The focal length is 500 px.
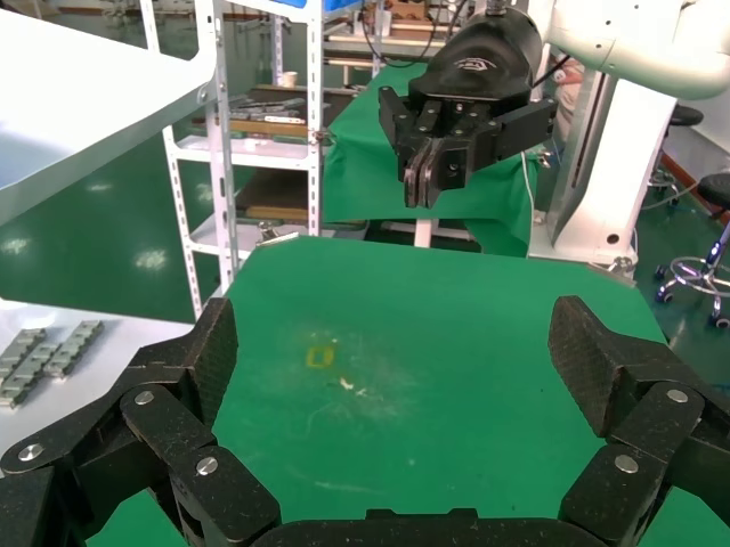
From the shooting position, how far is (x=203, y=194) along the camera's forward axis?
9.435 ft

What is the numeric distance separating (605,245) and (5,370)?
2.02 m

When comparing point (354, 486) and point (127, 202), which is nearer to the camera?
point (354, 486)

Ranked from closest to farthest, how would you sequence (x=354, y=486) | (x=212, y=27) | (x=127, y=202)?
(x=354, y=486) < (x=212, y=27) < (x=127, y=202)

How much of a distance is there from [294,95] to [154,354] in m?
1.80

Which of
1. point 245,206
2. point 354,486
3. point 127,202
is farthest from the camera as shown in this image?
point 127,202

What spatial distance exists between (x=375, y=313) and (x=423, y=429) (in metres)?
0.19

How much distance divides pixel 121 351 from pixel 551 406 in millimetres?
587

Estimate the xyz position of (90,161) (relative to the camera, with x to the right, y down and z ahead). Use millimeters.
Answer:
(-212, -87, 378)

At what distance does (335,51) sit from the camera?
8.134 feet

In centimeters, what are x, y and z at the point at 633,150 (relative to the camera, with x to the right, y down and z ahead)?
(98.9, -45.2, 183.9)

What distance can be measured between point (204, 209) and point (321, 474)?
247.9 cm

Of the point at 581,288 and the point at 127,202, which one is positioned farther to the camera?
the point at 127,202

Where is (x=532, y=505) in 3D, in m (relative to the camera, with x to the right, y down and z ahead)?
(0.149, 0.208, 0.441)

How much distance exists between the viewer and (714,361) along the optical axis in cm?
203.3

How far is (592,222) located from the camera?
1996 mm

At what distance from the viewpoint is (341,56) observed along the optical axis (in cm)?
247.4

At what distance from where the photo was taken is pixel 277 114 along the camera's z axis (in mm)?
1597

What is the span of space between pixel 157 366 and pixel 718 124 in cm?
394.9

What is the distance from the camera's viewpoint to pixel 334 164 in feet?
4.71

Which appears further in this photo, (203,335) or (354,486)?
(354,486)

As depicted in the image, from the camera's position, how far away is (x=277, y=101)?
67.20 inches

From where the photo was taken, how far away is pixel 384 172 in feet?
4.76
